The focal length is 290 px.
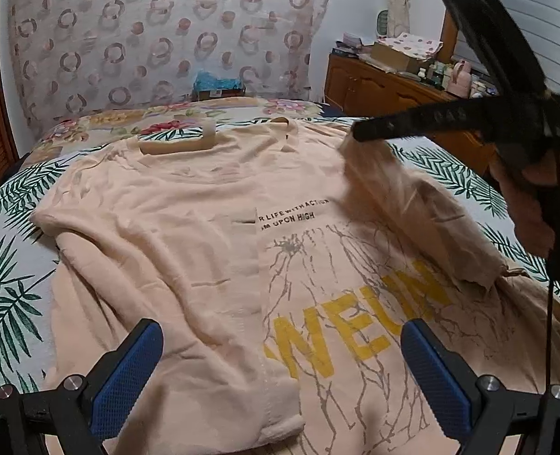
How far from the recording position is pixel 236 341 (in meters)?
0.128

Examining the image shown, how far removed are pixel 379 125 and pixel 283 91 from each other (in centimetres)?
203.5

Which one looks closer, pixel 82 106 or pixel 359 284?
pixel 359 284

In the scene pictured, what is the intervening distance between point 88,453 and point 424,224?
0.237 m

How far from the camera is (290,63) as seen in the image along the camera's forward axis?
186.8 cm

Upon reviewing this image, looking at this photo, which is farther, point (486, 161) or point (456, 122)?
point (486, 161)

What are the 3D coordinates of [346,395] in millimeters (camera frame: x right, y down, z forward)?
(35, 87, 129)

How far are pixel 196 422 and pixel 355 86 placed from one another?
6.811 ft

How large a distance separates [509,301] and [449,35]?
6.643 feet

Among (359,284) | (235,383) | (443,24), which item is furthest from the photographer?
(443,24)

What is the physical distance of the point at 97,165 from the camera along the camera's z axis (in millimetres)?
260

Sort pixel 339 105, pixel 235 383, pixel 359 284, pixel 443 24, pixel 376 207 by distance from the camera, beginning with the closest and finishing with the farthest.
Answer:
pixel 235 383 < pixel 359 284 < pixel 376 207 < pixel 443 24 < pixel 339 105

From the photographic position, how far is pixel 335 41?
187.9 cm

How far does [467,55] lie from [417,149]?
1.700 meters

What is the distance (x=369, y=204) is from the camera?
25.8 cm

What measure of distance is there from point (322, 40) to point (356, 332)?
2274mm

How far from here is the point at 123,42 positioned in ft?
4.442

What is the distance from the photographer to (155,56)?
1513 mm

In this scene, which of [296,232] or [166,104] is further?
[166,104]

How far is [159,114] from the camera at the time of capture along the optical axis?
1.133 metres

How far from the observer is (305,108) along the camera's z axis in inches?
53.42

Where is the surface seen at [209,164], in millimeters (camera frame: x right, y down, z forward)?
(-71, -64, 280)

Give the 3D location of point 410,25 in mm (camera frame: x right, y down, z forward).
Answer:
(953, -1515, 1574)
